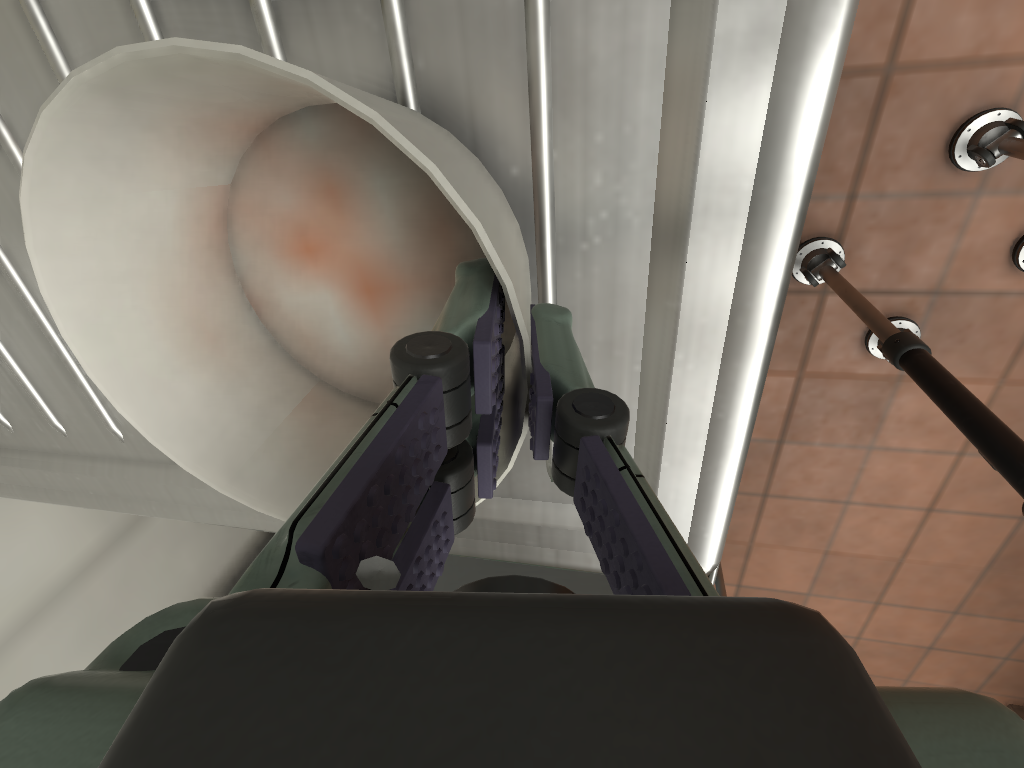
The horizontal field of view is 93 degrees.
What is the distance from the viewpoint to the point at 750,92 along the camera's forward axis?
0.138 m

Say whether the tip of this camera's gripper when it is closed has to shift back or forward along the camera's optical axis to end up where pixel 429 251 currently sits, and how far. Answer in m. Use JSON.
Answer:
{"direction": "forward", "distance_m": 0.033}

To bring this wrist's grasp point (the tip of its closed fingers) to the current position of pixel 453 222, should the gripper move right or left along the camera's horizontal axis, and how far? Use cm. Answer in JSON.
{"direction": "left", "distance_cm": 2.0}

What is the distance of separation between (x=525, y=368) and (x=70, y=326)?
0.444 ft

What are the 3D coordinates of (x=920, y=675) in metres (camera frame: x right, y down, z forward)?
(1.370, 0.977, 1.622)

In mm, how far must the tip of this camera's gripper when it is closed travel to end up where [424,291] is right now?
59

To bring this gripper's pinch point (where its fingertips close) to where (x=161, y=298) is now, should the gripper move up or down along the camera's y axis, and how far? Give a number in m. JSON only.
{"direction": "up", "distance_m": 0.022}

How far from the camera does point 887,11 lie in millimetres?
771

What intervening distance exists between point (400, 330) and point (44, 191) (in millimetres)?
102

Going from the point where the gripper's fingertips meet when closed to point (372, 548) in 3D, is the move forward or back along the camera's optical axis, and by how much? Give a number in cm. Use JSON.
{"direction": "back", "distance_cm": 6.7}

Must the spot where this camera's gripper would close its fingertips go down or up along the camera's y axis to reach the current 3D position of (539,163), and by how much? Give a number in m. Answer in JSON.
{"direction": "up", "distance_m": 0.068}

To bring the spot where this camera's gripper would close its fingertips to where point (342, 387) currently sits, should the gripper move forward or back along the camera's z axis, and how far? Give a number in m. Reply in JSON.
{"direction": "forward", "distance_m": 0.075}

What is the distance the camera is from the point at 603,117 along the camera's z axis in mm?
155

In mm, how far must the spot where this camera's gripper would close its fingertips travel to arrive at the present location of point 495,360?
33

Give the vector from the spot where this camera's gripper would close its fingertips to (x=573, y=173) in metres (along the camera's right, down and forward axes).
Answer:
(0.020, -0.065, 0.033)

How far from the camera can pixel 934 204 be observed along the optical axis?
0.898 metres

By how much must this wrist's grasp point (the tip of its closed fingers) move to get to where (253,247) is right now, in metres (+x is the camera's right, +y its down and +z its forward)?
(-0.096, -0.044, 0.046)

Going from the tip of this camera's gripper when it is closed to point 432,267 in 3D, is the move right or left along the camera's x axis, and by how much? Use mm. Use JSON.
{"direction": "left", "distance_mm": 28}

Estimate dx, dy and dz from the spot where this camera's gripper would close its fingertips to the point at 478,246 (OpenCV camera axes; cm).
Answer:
(-1.2, -3.9, 2.8)

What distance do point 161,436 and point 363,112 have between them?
0.133 m
